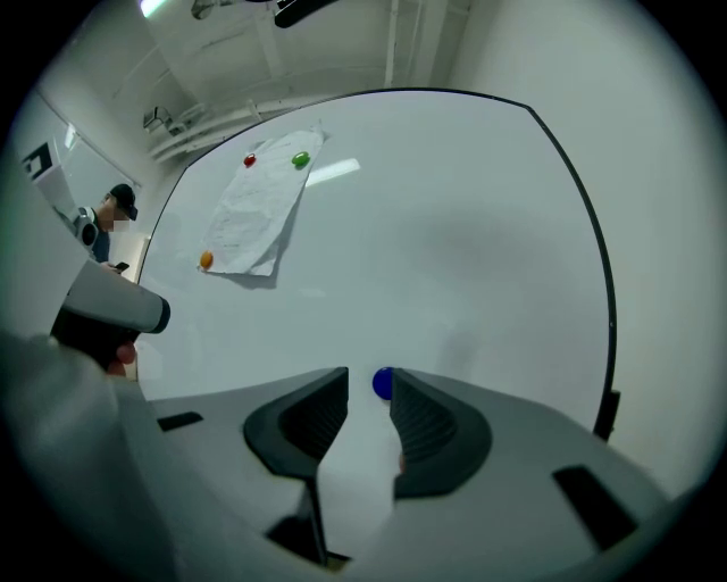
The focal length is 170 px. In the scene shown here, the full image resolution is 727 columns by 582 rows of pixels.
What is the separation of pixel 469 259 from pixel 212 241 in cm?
37.9

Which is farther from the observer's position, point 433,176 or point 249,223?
point 249,223

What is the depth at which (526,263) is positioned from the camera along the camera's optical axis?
5.40 inches

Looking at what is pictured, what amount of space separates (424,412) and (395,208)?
0.594 ft

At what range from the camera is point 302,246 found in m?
0.19

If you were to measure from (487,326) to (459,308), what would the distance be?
3.2 centimetres

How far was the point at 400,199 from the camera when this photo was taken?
0.18m

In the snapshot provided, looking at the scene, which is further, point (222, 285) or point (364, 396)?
point (222, 285)

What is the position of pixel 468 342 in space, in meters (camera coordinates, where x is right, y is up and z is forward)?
(0.089, -0.049, 0.135)

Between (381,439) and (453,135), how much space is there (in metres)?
0.39

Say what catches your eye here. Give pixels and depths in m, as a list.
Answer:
- whiteboard (453, 227): 0.160 m
- small blue magnet (382, 384): 0.135 m

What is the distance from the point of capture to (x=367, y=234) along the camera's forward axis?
176 millimetres

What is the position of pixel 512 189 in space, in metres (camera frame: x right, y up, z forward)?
(0.177, 0.119, 0.155)

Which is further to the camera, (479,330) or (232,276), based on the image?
(232,276)

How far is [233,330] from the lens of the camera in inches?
7.30

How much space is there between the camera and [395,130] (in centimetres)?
20.8

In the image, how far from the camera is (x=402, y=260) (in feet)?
0.53

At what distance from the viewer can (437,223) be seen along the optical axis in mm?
164
